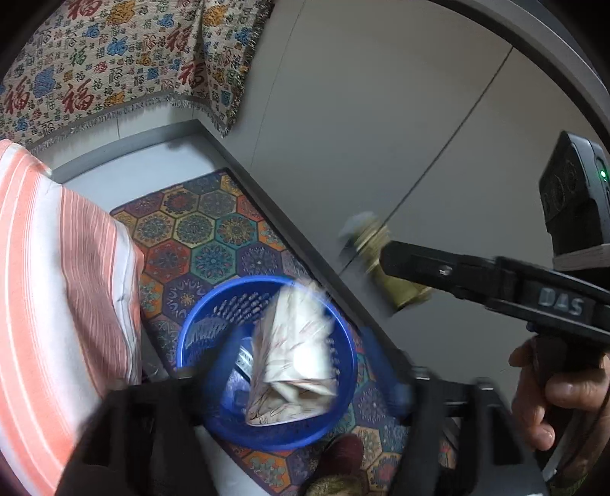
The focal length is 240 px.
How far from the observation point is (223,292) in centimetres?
29.9

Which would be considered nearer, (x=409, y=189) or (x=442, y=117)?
(x=442, y=117)

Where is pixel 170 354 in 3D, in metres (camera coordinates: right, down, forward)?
(-0.288, 0.196, 0.430)

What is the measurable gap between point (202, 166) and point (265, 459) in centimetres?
93.8

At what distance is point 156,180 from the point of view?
2.184ft

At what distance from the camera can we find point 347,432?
1.526 ft

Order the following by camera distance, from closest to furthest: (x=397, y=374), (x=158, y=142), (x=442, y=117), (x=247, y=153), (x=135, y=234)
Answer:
1. (x=397, y=374)
2. (x=442, y=117)
3. (x=135, y=234)
4. (x=247, y=153)
5. (x=158, y=142)

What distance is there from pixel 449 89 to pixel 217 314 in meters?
0.477

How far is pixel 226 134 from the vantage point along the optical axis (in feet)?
2.042

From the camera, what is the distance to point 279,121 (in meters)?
0.478

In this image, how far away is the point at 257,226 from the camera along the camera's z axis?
70.2 cm

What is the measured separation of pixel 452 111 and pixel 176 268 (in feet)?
2.161

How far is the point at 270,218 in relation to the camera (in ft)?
2.367

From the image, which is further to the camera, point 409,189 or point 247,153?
point 247,153

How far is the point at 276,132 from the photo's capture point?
50.7cm

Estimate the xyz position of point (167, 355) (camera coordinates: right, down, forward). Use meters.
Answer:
(-0.295, 0.199, 0.425)

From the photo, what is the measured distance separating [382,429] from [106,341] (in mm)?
649
